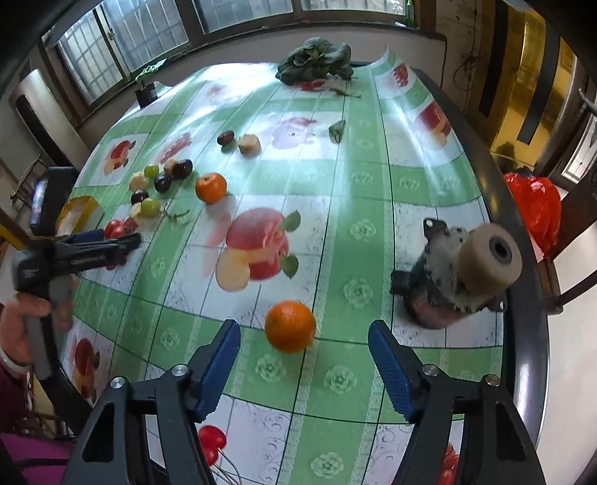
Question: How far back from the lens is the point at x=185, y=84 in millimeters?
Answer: 401 millimetres

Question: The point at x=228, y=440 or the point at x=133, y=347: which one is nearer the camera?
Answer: The point at x=228, y=440

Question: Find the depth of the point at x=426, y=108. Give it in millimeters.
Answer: 238 millimetres

